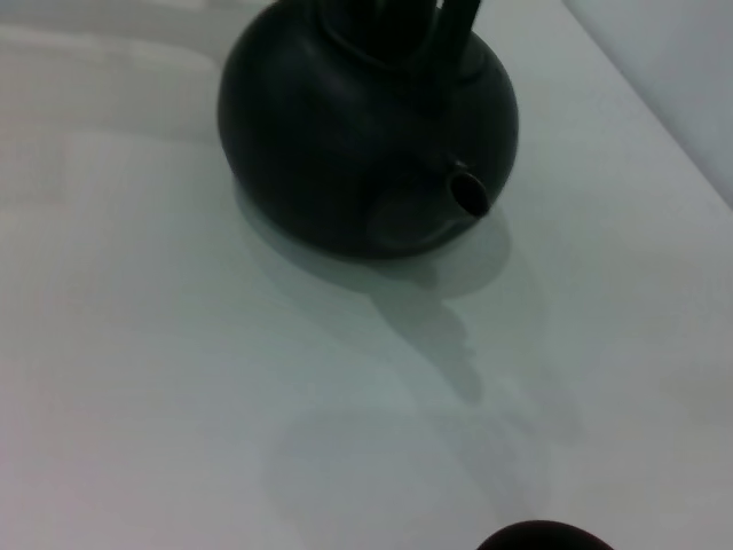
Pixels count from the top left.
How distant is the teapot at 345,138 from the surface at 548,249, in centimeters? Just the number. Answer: 15.1
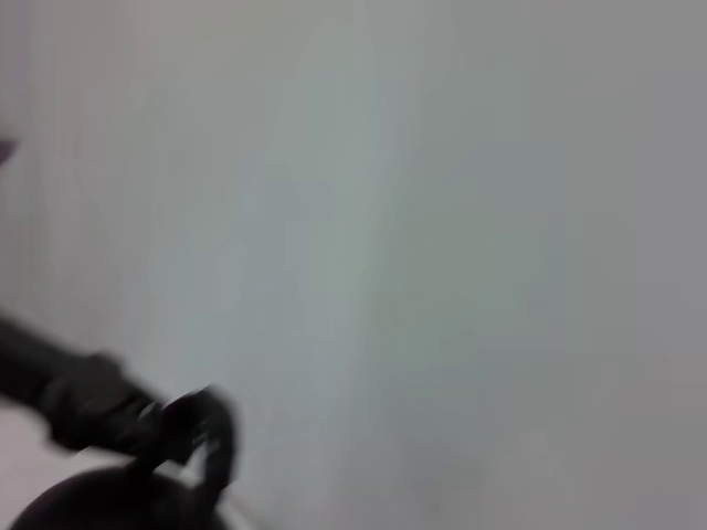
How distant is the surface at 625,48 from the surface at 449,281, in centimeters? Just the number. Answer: 16.7
